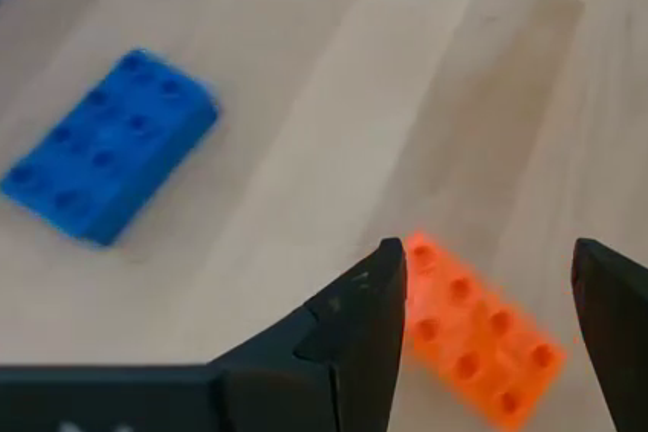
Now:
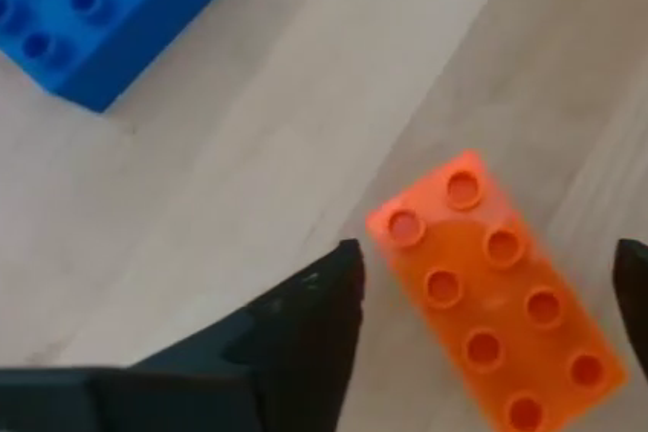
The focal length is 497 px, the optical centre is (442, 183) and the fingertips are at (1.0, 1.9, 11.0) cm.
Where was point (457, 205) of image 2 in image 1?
[422, 268]
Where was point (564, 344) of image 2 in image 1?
[523, 343]
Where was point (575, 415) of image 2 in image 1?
[541, 392]
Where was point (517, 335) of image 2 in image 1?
[488, 347]
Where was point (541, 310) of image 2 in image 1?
[501, 326]
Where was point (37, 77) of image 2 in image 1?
[63, 224]
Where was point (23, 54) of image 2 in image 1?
[51, 207]
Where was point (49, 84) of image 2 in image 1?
[76, 229]
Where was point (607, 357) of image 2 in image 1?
[554, 347]
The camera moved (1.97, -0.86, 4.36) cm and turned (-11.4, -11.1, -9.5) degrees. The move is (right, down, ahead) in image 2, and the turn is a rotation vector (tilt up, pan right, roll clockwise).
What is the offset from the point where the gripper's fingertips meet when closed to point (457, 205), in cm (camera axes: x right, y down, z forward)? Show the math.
Same point in image 1: (422, 268)
Lens distortion: small
Without the rotation = (422, 268) rotated by (11.4, 11.1, 9.5) degrees = (513, 172)
Parallax in x = 513 − 457 = 56 px
Pixels from centre = 513 − 442 = 71 px
Depth = (focal length × move right − pixels from centre × move ahead) / parallax = (497 × 1.97 − 71 × 4.36) / 56 = (979.09 − 309.56) / 56 = 669.53 / 56 = 12.0 cm
Right of the camera = (x − centre x) × depth / focal length = (457 − 442) × 12.0 / 497 = 0.4 cm
Down from the camera = (y − centre y) × depth / focal length = (205 − 183) × 12.0 / 497 = 0.5 cm
From the fingertips = (right, down, depth) − fingertips = (0.4, 0.5, 12.0) − (1.0, 1.9, 11.0) = (-0.6, -1.4, 1.0) cm
Is that point where the fingertips would close? maybe
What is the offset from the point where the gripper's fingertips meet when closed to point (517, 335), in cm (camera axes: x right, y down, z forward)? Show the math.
Same point in image 1: (488, 347)
Lens distortion: small
Without the rotation = (488, 347) rotated by (11.4, 11.1, 9.5) degrees = (564, 259)
Parallax in y = 259 − 335 = -76 px
Pixels from centre = 259 − 183 = 76 px
Depth = (focal length × move down − pixels from centre × move ahead) / parallax = (497 × (-0.86) − 76 × 4.36) / (-76) = (-427.42 − 331.36) / (-76) = -758.78 / (-76) = 10.0 cm
Right of the camera = (x − centre x) × depth / focal length = (517 − 442) × 10.0 / 497 = 1.5 cm
Down from the camera = (y − centre y) × depth / focal length = (335 − 183) × 10.0 / 497 = 3.1 cm
From the fingertips = (right, down, depth) − fingertips = (1.5, 3.1, 10.0) − (1.0, 1.9, 11.0) = (0.5, 1.2, -1.0) cm
Is that point where the fingertips would close? yes
